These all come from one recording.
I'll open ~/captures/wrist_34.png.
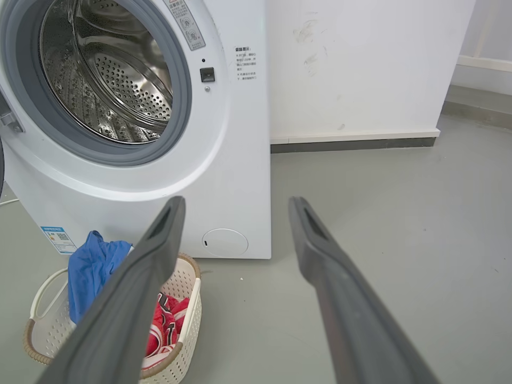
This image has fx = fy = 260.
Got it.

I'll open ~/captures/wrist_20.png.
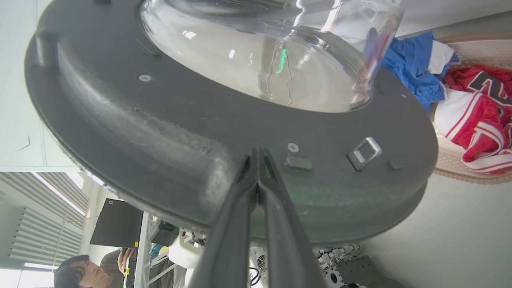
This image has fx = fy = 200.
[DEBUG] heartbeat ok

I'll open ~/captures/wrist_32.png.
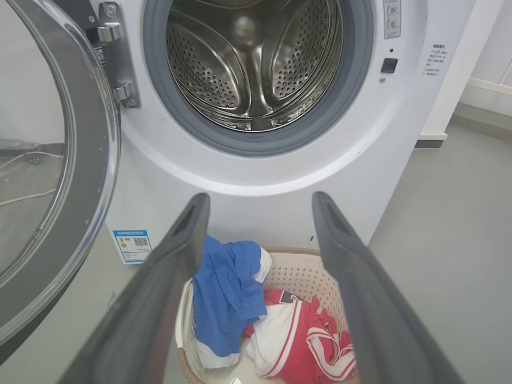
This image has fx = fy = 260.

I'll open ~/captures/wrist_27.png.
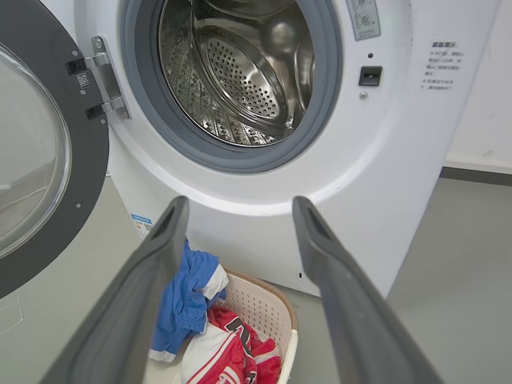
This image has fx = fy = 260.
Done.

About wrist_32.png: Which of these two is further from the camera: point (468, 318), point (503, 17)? point (503, 17)
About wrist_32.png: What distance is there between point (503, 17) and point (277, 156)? 168.7 centimeters
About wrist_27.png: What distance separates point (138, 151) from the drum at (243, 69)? 39.4 centimeters
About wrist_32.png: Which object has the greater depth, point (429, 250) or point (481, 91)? point (481, 91)
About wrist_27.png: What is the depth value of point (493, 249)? 69.1 centimeters
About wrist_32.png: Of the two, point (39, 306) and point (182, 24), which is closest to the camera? point (39, 306)
